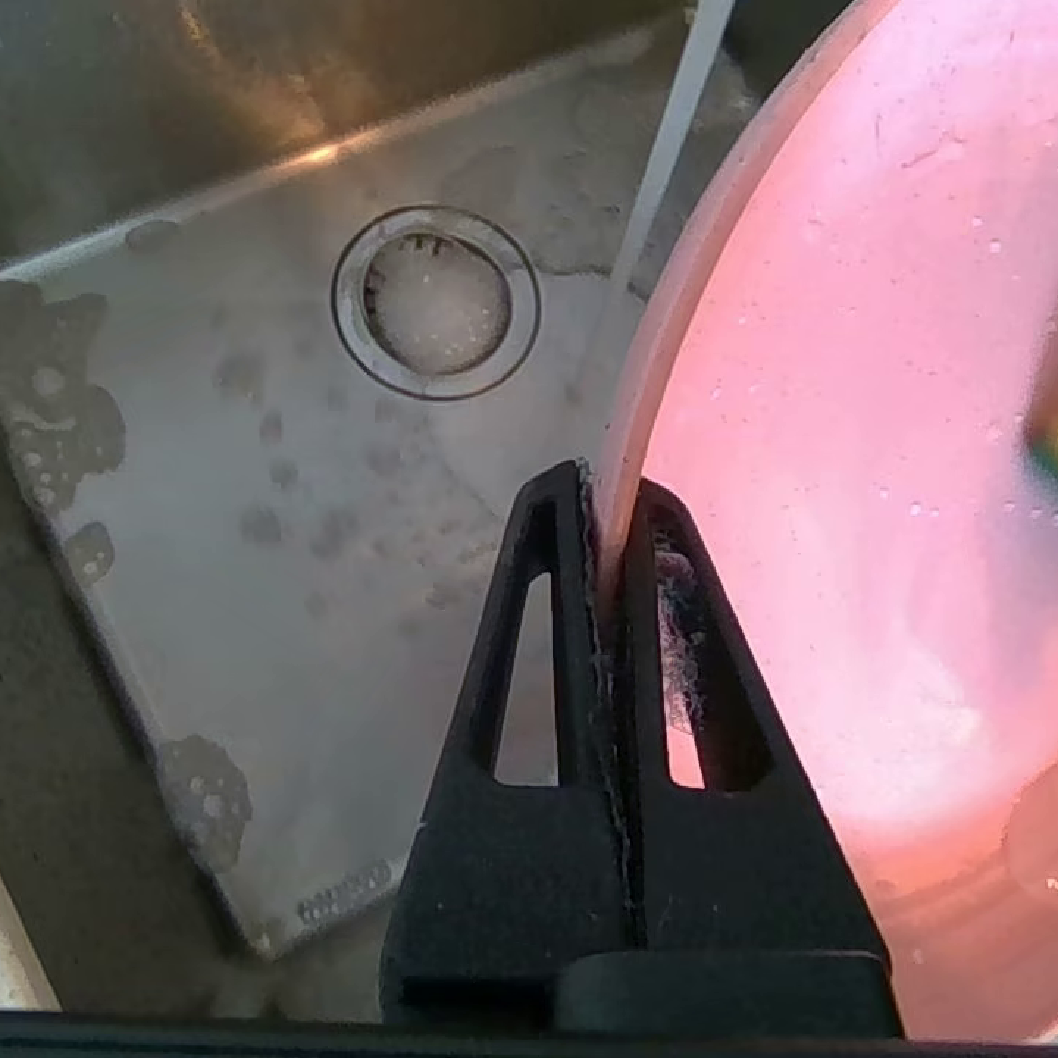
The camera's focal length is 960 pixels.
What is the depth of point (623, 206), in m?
0.574
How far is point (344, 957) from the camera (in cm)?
45.6
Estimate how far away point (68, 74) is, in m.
0.417
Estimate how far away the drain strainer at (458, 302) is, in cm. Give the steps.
Physical span ≈ 11.7 cm
Endpoints: (332, 302), (538, 302)
Span in pixels = 538 - 332 = 206 px
Distance from the camera = focal length * physical span / span in pixels = 960 * 11.7 / 206 = 54.5 cm
